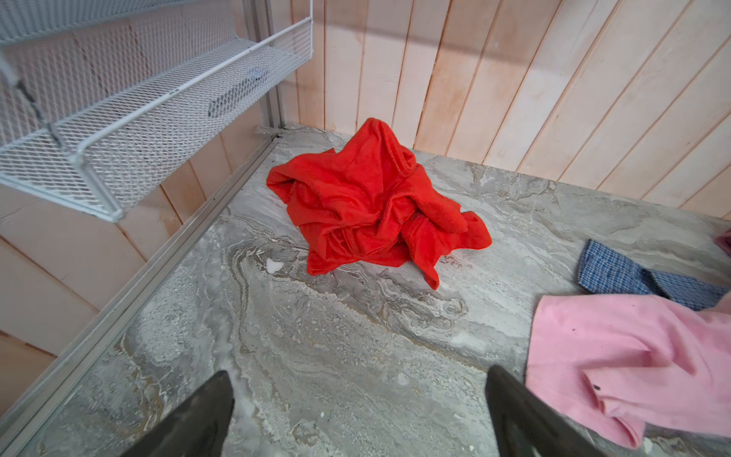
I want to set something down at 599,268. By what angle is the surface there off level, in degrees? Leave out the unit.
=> 4
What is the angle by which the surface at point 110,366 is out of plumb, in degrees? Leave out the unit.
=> 90
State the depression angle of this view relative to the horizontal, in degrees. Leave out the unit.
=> 47
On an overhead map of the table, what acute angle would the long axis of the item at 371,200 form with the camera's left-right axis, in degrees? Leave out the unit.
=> 17
